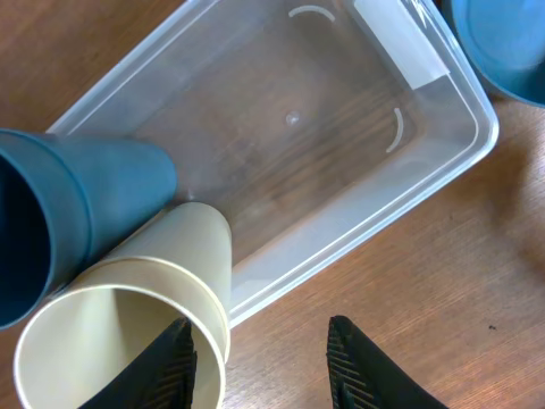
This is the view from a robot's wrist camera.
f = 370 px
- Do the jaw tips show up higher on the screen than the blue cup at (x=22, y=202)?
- No.
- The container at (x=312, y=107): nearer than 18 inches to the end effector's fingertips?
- yes
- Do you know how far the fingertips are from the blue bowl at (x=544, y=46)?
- From the end effector fingertips to the blue bowl at (x=544, y=46) it is 13.5 inches.
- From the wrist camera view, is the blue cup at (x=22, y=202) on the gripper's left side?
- yes
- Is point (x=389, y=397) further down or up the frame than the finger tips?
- Point (x=389, y=397) is further down in the frame.
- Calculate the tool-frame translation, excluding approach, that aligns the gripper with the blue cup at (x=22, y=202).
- The alignment correction needed for the blue cup at (x=22, y=202) in the gripper frame is 5.9 inches to the left and 1.0 inches down.
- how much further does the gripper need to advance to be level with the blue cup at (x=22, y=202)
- The gripper's remaining advance to be level with the blue cup at (x=22, y=202) is 5.3 inches.
